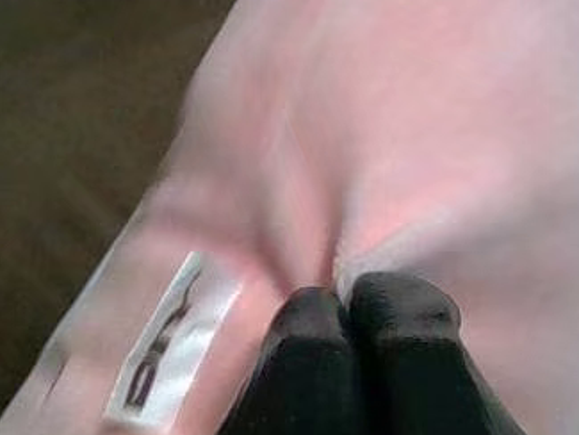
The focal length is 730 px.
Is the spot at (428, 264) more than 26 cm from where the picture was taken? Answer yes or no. No
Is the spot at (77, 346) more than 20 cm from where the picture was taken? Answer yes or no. No
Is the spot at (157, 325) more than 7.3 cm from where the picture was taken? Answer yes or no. Yes
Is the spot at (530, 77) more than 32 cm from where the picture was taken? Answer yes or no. No
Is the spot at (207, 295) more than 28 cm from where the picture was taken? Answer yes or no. No
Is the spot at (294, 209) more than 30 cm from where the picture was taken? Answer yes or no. No
